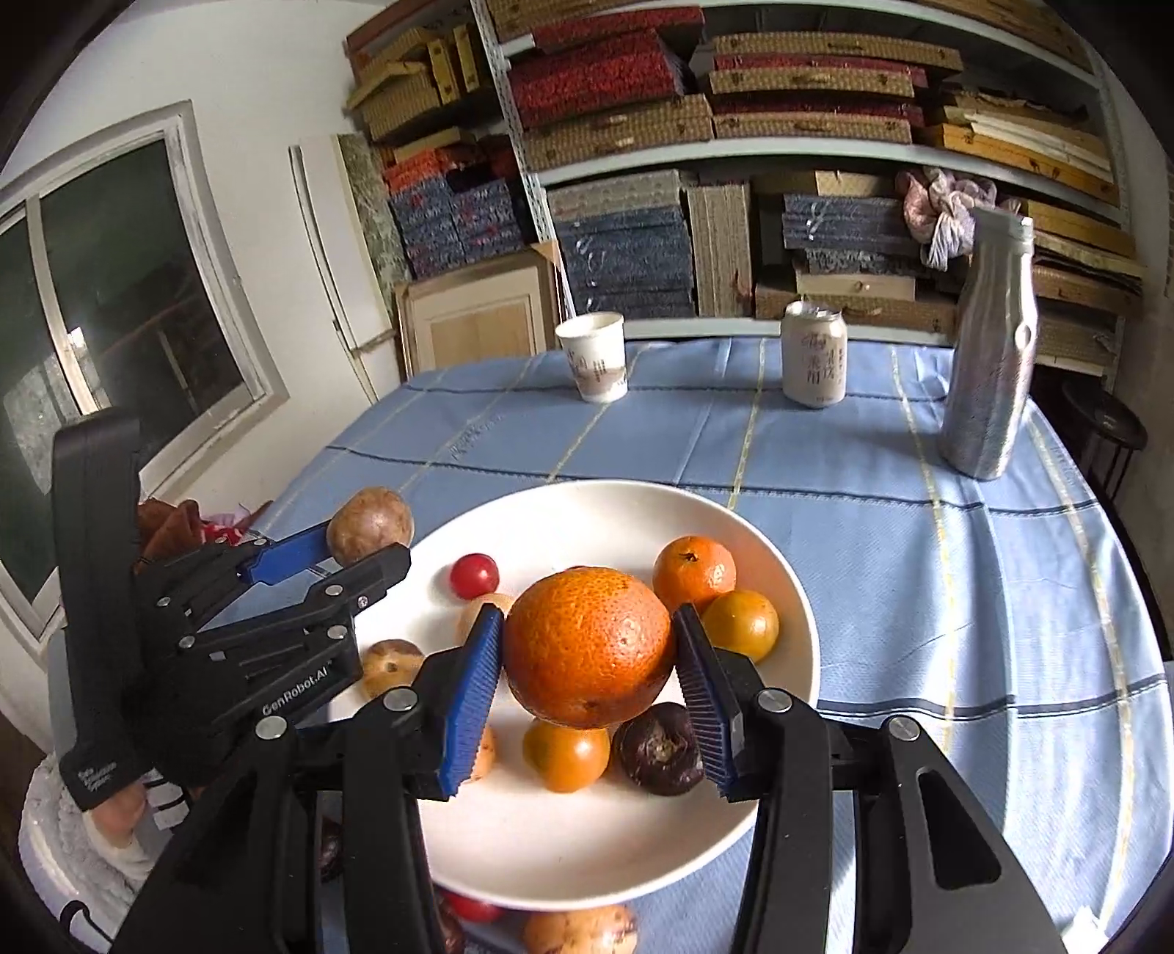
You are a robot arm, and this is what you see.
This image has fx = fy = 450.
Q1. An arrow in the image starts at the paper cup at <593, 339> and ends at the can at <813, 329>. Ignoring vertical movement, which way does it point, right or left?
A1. right

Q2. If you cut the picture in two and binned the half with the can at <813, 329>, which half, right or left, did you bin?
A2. right

